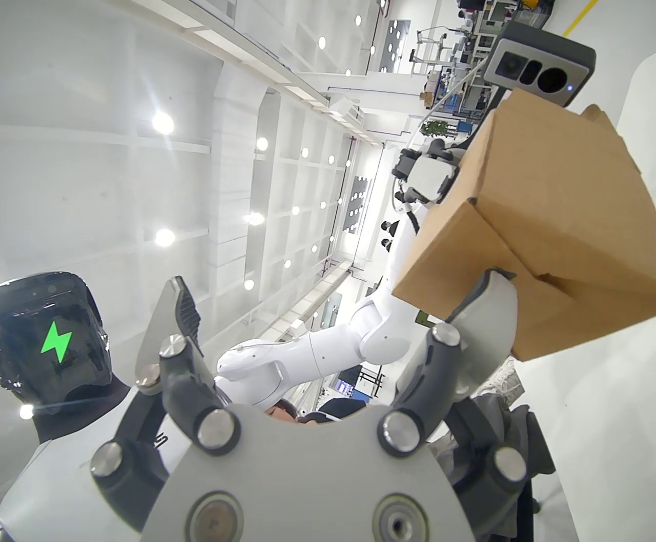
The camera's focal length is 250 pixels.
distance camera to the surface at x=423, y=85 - 335.0 centimeters
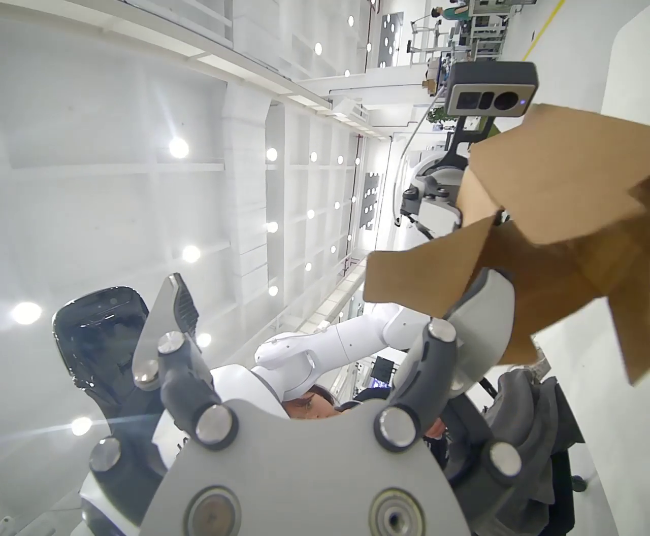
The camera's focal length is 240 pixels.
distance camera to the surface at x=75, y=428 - 286.0 centimeters
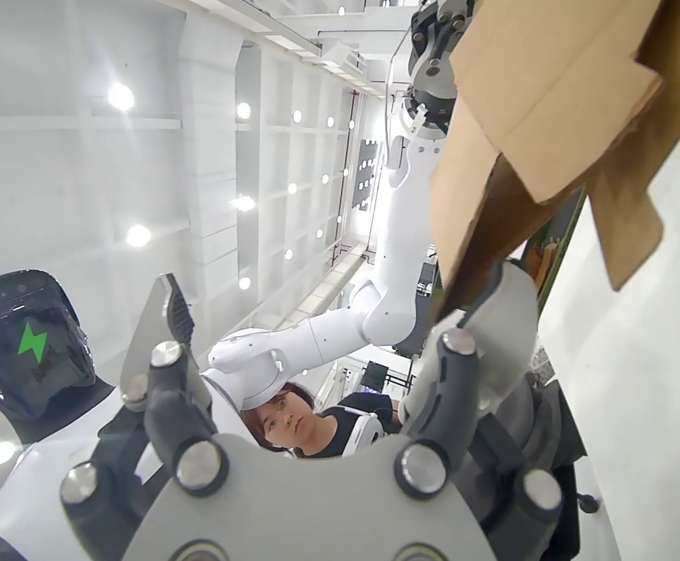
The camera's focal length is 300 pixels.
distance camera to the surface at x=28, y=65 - 207.1 centimeters
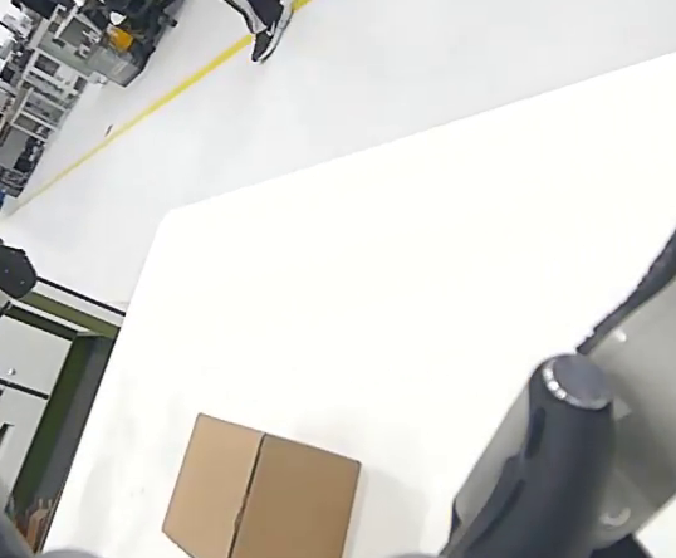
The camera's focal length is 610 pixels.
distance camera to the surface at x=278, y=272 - 57.3 centimeters
